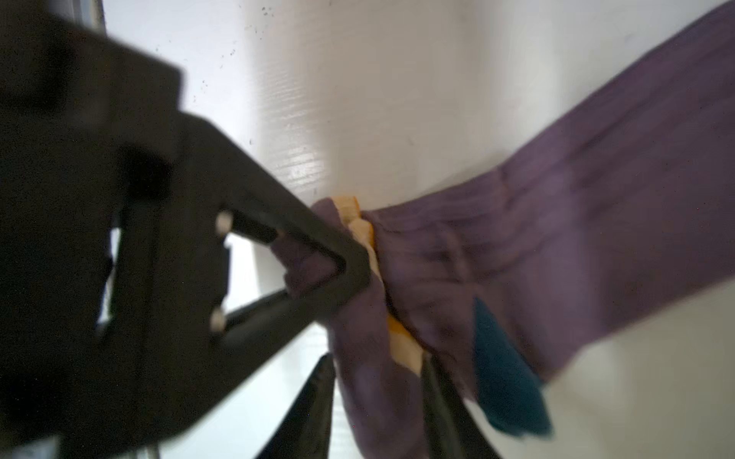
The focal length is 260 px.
What's the range from the camera to the spot at [354, 265]? Answer in m. Round it. Answer in JSON.
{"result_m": 0.11}
Please tell me the depth of the spot at [422, 170] as seen from the camera. Answer in m. Round it. Answer in JSON.
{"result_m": 0.13}
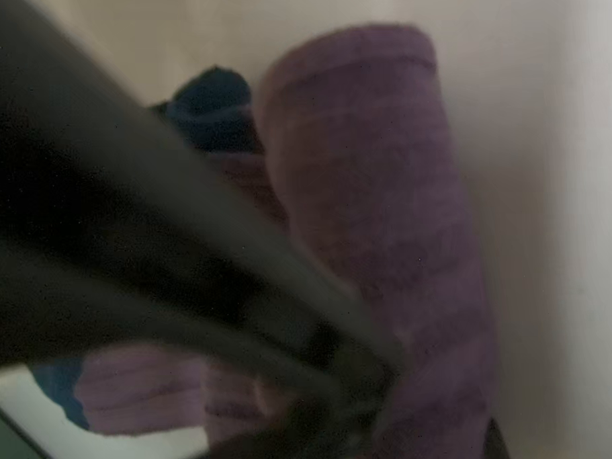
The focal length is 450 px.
What's the range from the camera to the spot at [605, 431]? Answer in m. Round it. Answer in JSON.
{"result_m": 0.08}
Please tell me the depth of the spot at [567, 382] as seen from the camera. Answer in m. Round it. Answer in JSON.
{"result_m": 0.08}
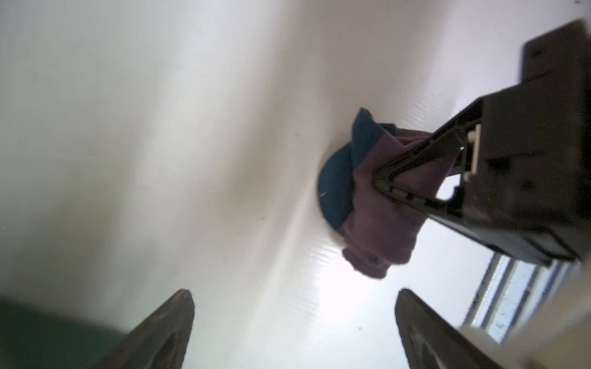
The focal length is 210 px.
What's the range from the camera to the spot at [273, 345]? Answer in m. Round it. Answer in JSON.
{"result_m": 0.19}
Please tell me the depth of the spot at [469, 27] as seen from the camera. Answer in m. Round it. Answer in JSON.
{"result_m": 0.18}
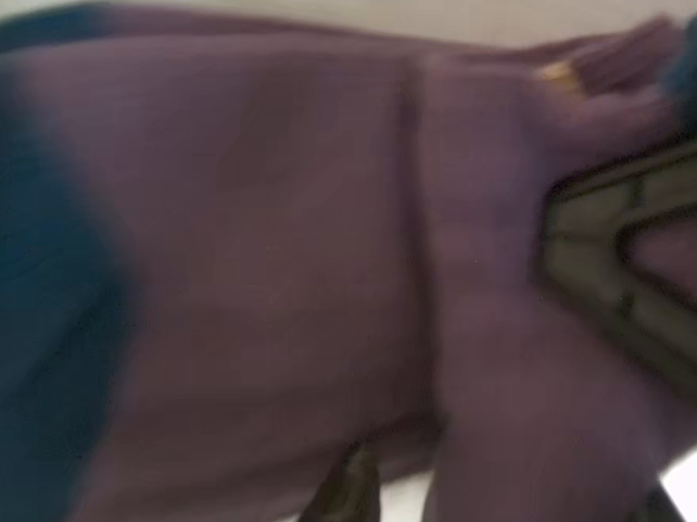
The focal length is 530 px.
What's the range from the camera to the spot at [414, 7]? Answer in m. Round it. Answer in JSON.
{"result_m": 0.09}
Please tell me the depth of the spot at [574, 516] as seen from the camera. Answer in m. Round it. Answer in JSON.
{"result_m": 0.07}
